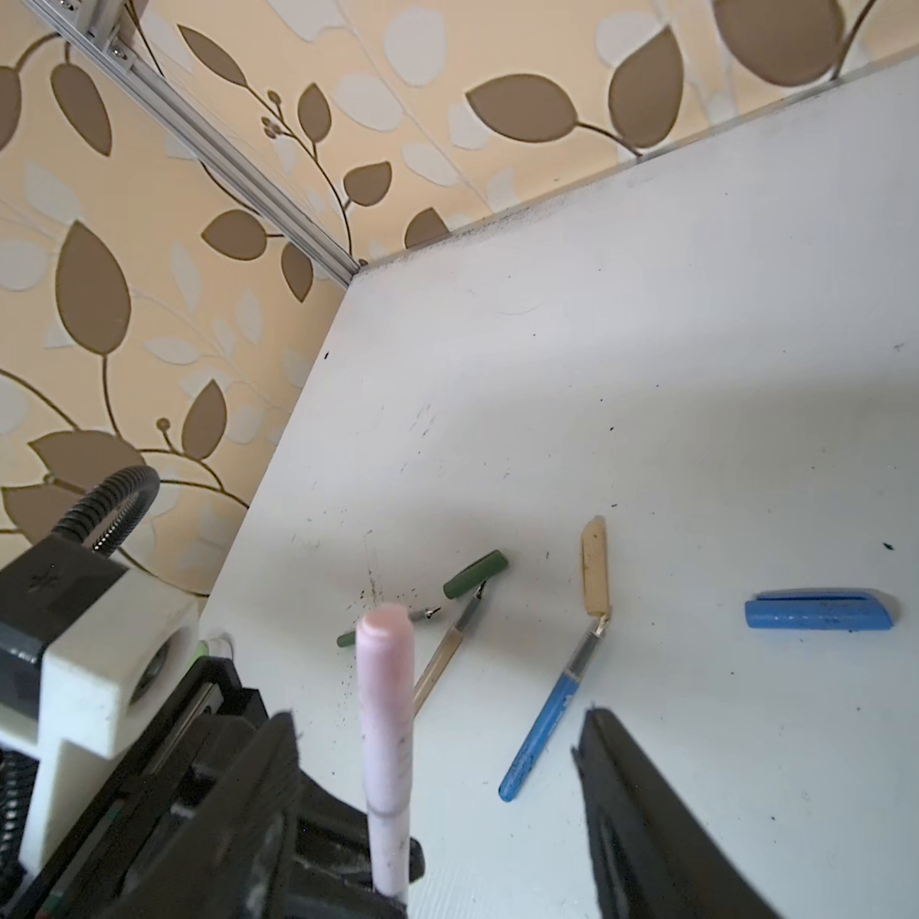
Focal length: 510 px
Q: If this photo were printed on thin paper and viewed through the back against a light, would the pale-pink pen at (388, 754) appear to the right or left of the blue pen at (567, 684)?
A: Right
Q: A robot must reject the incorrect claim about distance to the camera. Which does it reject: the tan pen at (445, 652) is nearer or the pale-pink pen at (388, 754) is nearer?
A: The tan pen is nearer
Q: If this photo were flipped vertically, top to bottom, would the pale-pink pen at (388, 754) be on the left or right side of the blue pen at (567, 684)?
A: Left
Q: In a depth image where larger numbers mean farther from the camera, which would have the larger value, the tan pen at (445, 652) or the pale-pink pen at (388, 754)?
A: The tan pen
